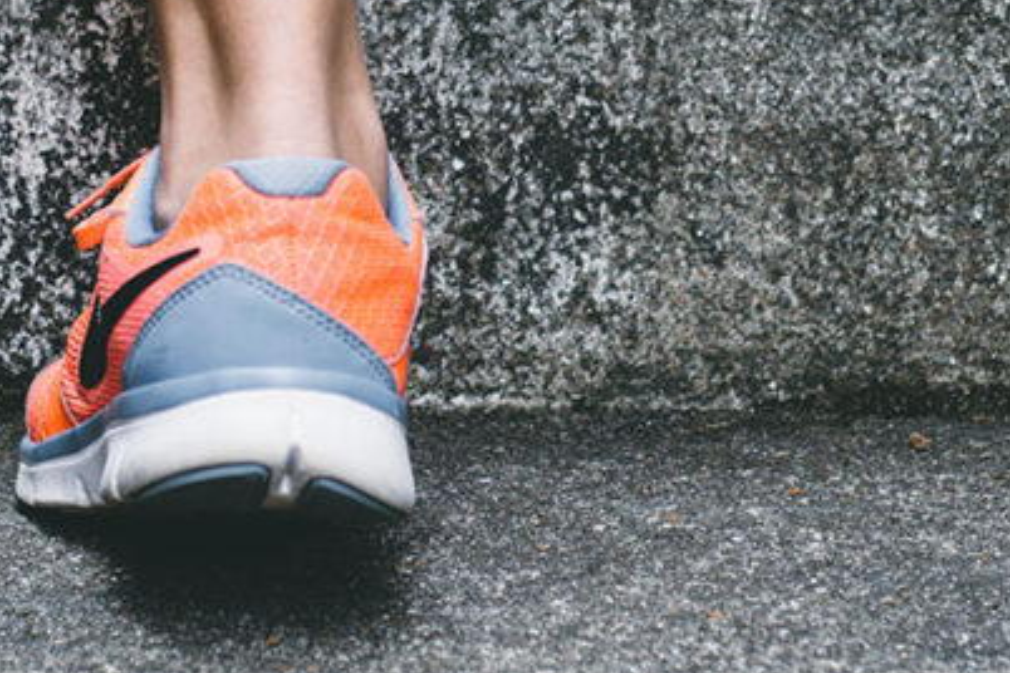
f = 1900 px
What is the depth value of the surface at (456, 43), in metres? 0.638
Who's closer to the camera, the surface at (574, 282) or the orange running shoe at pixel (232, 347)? orange running shoe at pixel (232, 347)
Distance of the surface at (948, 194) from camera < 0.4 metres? No.
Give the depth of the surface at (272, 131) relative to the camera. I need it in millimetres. 533
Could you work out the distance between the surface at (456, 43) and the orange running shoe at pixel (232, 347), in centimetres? 17.4
